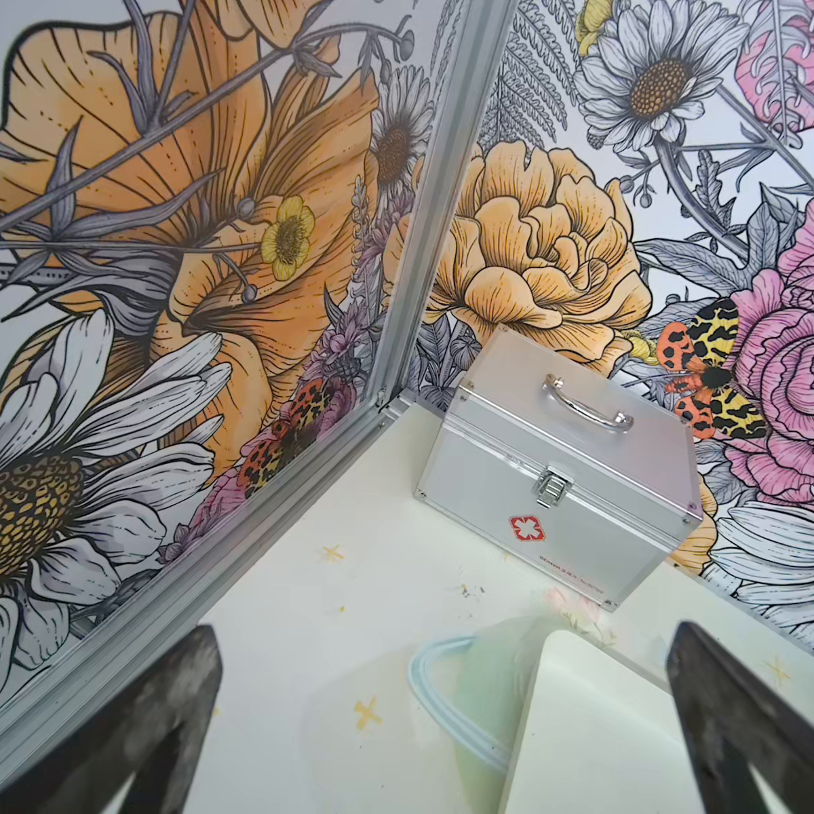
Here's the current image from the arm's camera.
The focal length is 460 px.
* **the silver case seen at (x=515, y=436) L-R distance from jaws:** 6.3 cm to the right
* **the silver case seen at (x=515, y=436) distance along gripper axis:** 31.4 cm
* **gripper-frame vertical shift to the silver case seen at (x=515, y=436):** 14.5 cm down
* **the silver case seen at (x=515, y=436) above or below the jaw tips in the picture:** above
